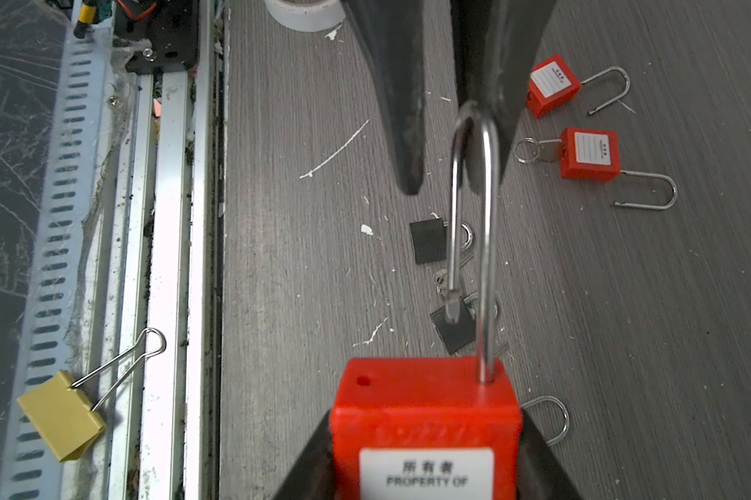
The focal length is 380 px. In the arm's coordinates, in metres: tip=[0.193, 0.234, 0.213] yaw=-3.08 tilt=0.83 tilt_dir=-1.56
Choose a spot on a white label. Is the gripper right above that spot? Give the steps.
White label: pixel (424, 490)
Where the gripper would land: (421, 427)
Offset right in the image ≈ 0.001 m
Offset up in the image ≈ -0.008 m
Image right, in the arm's axes = (cos(yaw), sin(yaw)) = (cos(-3.08), sin(-3.08)) = (-0.998, -0.062)
Image up, in the arm's axes = (-sin(yaw), cos(yaw)) = (0.062, -0.998)
Move = offset right * image right + offset up * image up = 0.001 * (-0.998, -0.062) + (-0.008) * (0.062, -0.998) = (-0.001, 0.008) m
New position = tip + move = (0.193, 0.234) + (-0.001, 0.008) = (0.192, 0.242) m
Distance to move = sqrt((-0.001)^2 + 0.008^2) = 0.008 m
Lined up (within 0.02 m)? 0.008 < 0.02, so yes
